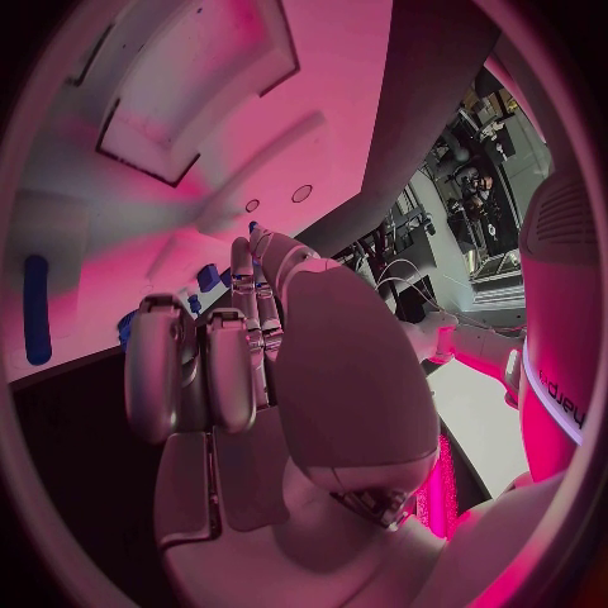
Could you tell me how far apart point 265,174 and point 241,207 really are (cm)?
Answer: 3.0 cm
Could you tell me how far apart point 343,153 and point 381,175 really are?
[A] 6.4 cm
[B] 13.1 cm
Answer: B
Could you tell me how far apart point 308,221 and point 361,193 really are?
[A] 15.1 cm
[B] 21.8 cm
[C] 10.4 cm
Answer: C
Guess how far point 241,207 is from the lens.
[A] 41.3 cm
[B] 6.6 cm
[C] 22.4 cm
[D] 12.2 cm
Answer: D
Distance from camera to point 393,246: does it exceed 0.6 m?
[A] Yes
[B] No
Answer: A
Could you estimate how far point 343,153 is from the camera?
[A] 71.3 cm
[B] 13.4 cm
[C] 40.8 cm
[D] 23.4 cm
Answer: B
